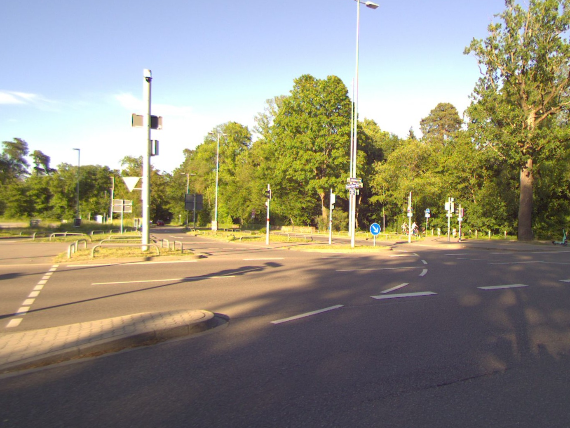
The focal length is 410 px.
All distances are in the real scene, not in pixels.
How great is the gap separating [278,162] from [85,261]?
4689cm

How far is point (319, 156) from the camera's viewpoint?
52589 mm

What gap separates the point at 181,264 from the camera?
1118cm

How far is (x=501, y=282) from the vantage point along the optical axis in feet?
27.5

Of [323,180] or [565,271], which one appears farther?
[323,180]

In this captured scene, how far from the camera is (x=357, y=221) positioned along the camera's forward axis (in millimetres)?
70690

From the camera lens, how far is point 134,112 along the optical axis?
14636mm

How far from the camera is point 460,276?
9107 mm

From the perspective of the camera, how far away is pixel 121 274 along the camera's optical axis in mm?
9437

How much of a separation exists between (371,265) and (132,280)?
6019 mm

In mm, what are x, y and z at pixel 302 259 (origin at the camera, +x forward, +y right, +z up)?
(12419, 552, -1339)

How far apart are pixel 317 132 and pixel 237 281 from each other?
4889 centimetres

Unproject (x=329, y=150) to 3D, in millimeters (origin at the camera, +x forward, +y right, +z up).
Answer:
(52458, 5860, 7935)

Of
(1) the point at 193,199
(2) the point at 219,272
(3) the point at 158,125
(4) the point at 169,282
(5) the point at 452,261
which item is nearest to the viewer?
(4) the point at 169,282

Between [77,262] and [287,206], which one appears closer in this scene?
[77,262]

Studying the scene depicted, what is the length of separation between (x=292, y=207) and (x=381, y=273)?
52.1m

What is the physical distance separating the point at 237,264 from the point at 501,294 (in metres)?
6.67

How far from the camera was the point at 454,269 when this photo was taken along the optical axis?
34.4 feet

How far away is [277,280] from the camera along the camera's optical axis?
8426mm

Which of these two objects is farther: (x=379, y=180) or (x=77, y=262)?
(x=379, y=180)

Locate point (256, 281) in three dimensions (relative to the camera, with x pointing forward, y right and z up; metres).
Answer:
(8.33, -0.56, -1.30)

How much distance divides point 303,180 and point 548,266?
45.2 metres

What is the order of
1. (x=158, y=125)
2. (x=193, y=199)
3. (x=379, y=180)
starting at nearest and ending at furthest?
(x=158, y=125), (x=379, y=180), (x=193, y=199)
